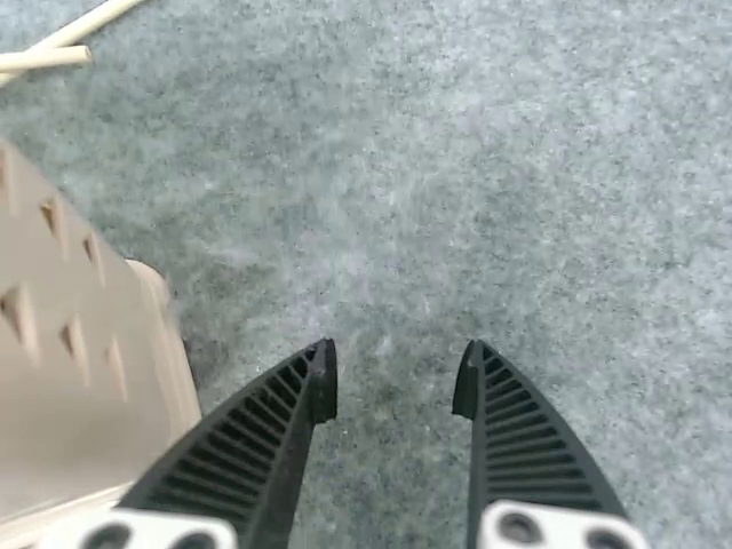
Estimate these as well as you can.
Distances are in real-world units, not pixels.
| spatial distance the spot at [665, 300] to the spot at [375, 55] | 13.4 cm |
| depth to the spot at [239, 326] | 15.9 cm |
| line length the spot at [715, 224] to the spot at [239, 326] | 16.0 cm |
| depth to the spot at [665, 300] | 16.4 cm |
